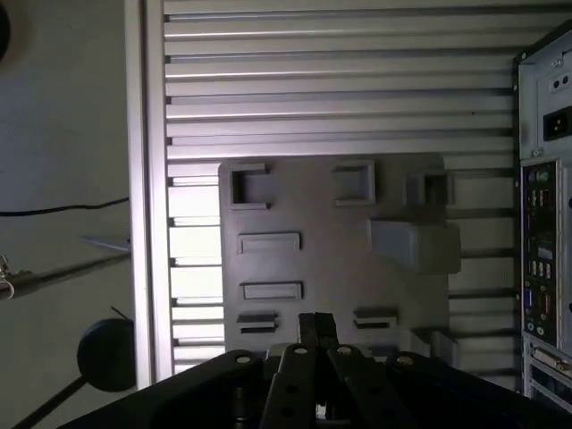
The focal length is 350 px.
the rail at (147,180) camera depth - 34.7 cm
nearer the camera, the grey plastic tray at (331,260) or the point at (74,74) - The grey plastic tray at (331,260)
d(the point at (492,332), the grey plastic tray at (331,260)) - 17.7 cm
